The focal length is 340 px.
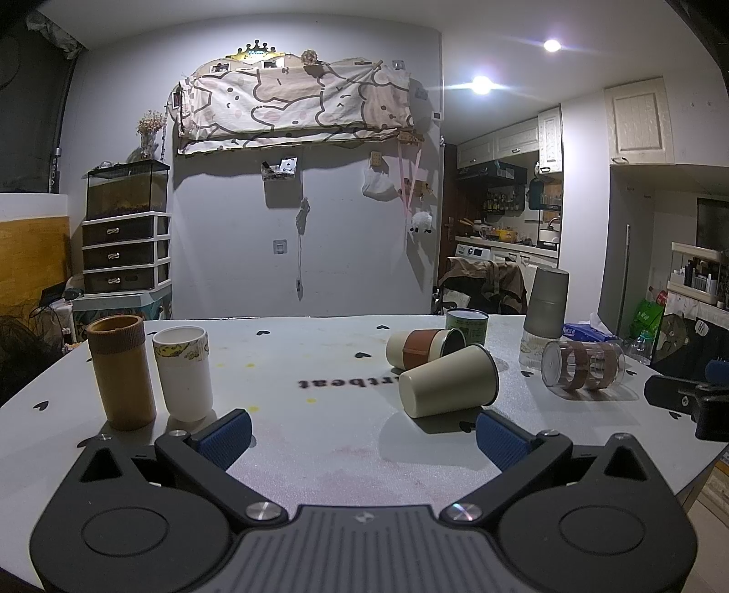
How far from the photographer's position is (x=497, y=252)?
2688 millimetres

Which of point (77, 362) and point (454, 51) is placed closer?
point (77, 362)

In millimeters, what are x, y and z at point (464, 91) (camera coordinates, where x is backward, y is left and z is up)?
(-1799, -671, 1629)

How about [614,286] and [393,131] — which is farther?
[614,286]

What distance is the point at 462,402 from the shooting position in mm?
382

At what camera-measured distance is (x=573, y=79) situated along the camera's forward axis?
124.8 cm

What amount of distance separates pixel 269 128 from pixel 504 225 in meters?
2.766

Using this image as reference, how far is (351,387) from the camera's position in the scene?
1.519 feet

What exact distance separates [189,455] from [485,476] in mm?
285

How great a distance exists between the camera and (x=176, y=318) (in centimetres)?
127.9

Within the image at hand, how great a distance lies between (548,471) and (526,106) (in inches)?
104.24

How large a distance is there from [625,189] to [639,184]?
14.5 centimetres

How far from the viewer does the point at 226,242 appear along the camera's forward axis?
1.241m

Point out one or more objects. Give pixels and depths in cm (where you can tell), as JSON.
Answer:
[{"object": "white cup", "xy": [185, 374], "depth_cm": 32.3}, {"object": "brown band", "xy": [424, 349]}, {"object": "tan ribbed-top cylinder", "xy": [121, 372], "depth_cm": 29.6}, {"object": "beige cup", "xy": [449, 386], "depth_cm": 37.3}]

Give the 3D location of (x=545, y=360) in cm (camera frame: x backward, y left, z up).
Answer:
(-48.3, -28.6, -4.2)

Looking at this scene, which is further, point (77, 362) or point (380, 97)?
point (380, 97)

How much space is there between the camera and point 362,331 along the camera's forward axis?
0.701m

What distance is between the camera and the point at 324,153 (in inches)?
47.28
